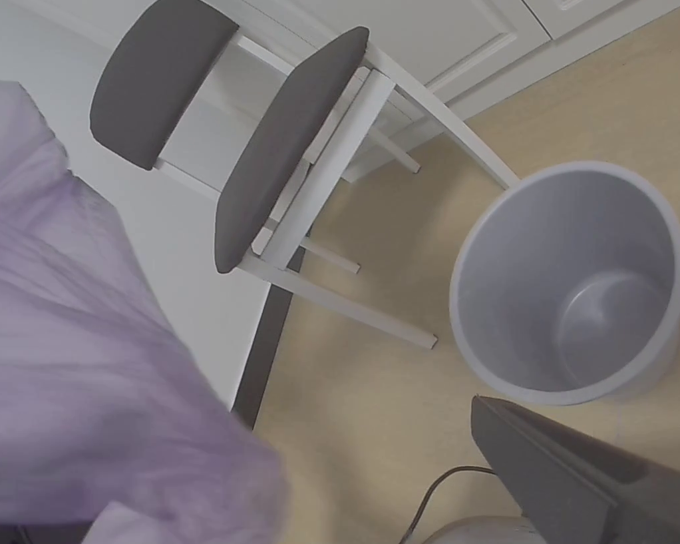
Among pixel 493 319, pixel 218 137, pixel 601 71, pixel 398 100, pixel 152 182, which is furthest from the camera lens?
pixel 218 137

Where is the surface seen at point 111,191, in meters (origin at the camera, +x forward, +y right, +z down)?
(0.913, -0.709, -0.240)

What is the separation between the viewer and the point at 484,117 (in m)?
0.776

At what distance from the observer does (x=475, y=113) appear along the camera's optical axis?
0.800m

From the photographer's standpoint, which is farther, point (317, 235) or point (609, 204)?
point (317, 235)

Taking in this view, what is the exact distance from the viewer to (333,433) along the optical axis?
789mm

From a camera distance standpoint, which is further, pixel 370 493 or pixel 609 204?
pixel 370 493

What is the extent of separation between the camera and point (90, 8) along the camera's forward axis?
0.613 metres

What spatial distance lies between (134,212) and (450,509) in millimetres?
1099

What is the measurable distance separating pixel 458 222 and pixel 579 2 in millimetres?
507

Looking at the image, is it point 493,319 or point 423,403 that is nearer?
point 493,319

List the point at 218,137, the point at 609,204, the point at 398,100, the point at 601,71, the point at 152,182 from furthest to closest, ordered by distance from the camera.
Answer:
the point at 218,137 → the point at 152,182 → the point at 398,100 → the point at 601,71 → the point at 609,204

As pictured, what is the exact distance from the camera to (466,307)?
1.209 ft

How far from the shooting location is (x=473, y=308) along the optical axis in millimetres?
375

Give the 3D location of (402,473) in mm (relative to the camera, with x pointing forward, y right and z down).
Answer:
(597, 121, 371)

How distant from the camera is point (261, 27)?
0.661 m

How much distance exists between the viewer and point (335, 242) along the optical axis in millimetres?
1144

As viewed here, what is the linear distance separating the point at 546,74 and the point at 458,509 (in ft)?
2.813

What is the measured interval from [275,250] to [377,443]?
462mm

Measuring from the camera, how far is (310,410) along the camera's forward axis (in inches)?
35.19

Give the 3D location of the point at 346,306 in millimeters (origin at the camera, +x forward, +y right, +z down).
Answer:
(553, 11, 55)

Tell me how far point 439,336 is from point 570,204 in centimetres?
38.6

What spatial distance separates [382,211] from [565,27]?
647mm
